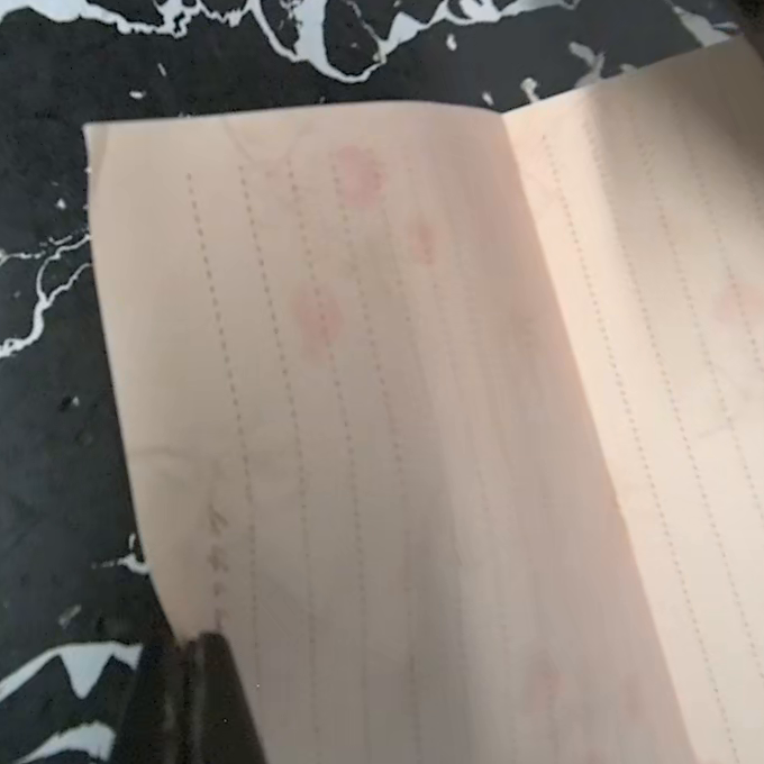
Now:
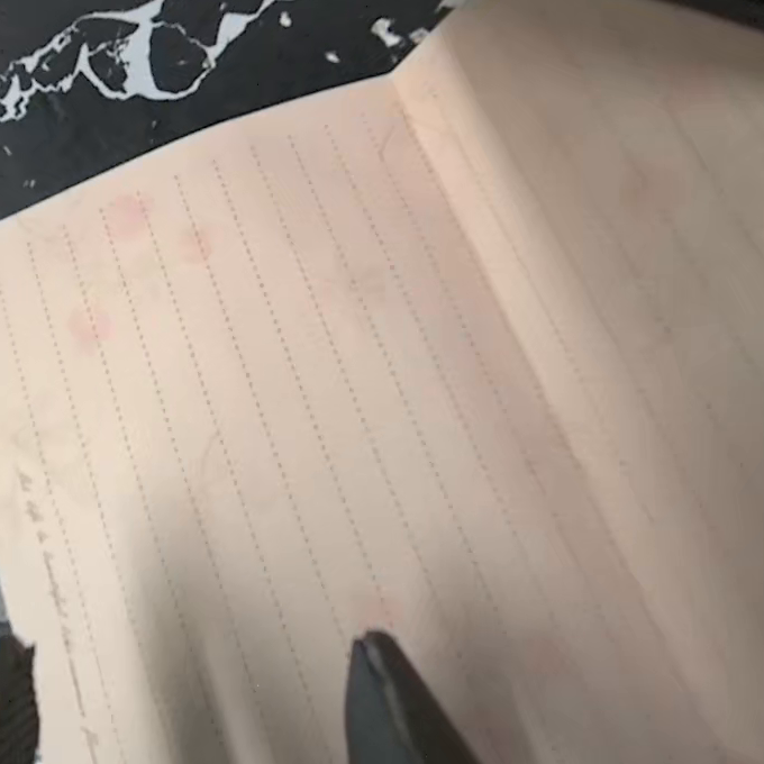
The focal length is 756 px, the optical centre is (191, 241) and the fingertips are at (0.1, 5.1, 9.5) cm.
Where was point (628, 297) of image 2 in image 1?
[701, 385]
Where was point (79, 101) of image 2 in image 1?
[246, 44]
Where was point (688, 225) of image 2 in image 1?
out of view
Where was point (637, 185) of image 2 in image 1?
[730, 297]
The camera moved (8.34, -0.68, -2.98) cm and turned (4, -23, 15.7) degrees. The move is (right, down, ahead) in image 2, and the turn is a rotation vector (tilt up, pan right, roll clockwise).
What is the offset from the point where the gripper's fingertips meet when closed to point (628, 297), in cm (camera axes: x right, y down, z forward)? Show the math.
Match in image 1: (701, 385)
Lens distortion: small
Without the rotation = (701, 385) rotated by (-4, 23, -15.7) degrees = (1415, 252)
Parallax in x = 1415 - 628 = 787 px
Pixels from centre = 1415 - 191 = 1224 px
Depth = (focal length · move right - pixels from centre · move ahead) / parallax = (756 · 8.34 - 1224 · (-2.98)) / 787 = (6305.04 - (-3647.52)) / 787 = 9952.56 / 787 = 12.6 cm
Right of the camera = (x - centre x) · depth / focal length = (628 - 191) · 12.6 / 756 = 7.3 cm
Down from the camera = (y - centre y) · depth / focal length = (297 - 241) · 12.6 / 756 = 0.9 cm
Offset = (right, down, depth) - fingertips = (7.3, 0.9, 12.6) - (0.1, 5.1, 9.5) = (7.2, -4.2, 3.1) cm
Between the fingers? no
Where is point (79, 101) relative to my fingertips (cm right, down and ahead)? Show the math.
Match in image 1: (246, 44)
Lens distortion: small
Without the rotation = (246, 44) rotated by (-4, 23, -15.7) degrees = (514, 30)
Parallax in x = 514 - 79 = 435 px
Pixels from centre = 514 - 191 = 323 px
Depth = (focal length · move right - pixels from centre · move ahead) / parallax = (756 · 8.34 - 323 · (-2.98)) / 435 = (6305.04 - (-962.54)) / 435 = 7267.58 / 435 = 16.7 cm
Right of the camera ≈ -2.5 cm
Down from the camera ≈ -2.9 cm
Offset = (right, down, depth) - fingertips = (-2.5, -2.9, 16.7) - (0.1, 5.1, 9.5) = (-2.6, -8.0, 7.2) cm
Between the fingers? no
